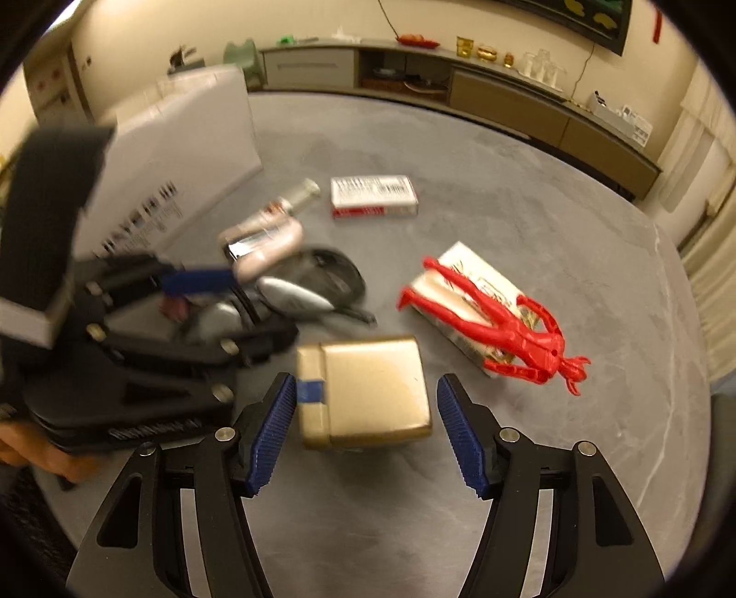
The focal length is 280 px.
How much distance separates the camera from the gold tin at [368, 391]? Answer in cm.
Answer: 11.1 cm
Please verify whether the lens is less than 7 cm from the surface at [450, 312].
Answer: nope
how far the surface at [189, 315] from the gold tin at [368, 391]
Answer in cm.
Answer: 13.5 cm
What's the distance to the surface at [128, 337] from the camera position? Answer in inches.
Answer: 3.3 in
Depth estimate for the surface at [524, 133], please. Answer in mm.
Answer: 1008 mm
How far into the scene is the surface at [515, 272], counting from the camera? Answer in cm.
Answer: 20.6 cm
